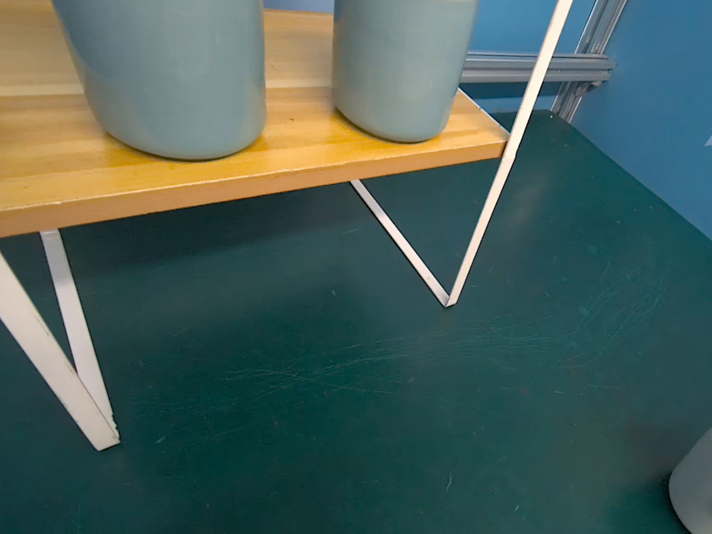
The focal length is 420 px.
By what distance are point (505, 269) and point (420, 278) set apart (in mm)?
98

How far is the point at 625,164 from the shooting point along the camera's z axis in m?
0.703

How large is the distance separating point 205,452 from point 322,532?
0.088m

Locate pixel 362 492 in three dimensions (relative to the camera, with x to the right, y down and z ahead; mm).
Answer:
(6, 139, 267)

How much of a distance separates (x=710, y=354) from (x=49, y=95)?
1.830 feet

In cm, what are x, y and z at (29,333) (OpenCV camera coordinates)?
(-13.8, 2.9, 21.4)

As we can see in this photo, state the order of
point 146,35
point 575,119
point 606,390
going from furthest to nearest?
point 575,119 → point 606,390 → point 146,35

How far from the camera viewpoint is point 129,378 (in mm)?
309

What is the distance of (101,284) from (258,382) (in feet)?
0.462

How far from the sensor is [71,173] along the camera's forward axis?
0.206 meters

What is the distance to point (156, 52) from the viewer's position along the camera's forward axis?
7.29 inches

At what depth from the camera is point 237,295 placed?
36.6 centimetres

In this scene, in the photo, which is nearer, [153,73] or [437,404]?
[153,73]

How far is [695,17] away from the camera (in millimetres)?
587

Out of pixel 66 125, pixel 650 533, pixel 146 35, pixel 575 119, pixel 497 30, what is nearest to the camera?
pixel 146 35

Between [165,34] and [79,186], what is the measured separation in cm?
6.7

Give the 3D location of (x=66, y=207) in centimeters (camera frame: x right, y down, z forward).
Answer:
(-10.8, -2.0, 19.4)

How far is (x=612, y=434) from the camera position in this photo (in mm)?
308

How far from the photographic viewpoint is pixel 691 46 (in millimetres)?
595

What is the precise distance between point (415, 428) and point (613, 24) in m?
0.751

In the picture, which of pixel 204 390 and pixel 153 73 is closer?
pixel 153 73

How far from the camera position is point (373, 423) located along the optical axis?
30.0cm

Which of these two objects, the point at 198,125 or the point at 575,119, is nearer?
the point at 198,125
